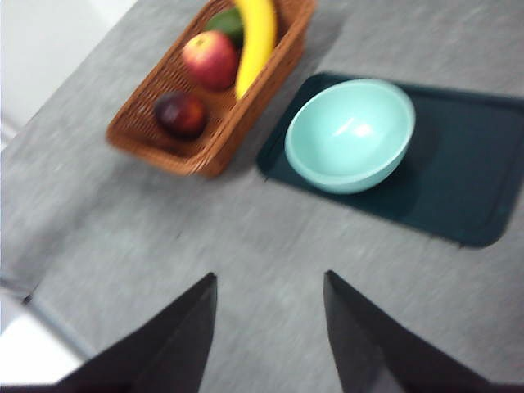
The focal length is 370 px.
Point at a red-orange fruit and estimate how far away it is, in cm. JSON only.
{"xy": [210, 57], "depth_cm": 48.6}
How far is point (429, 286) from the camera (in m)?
0.316
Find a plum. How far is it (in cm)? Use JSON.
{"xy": [181, 113], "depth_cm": 46.9}
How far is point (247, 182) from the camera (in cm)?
44.7
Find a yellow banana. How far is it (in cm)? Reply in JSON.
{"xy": [255, 37], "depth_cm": 47.6}
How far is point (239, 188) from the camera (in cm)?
44.8
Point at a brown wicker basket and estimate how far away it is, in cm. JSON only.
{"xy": [205, 156], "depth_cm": 40.8}
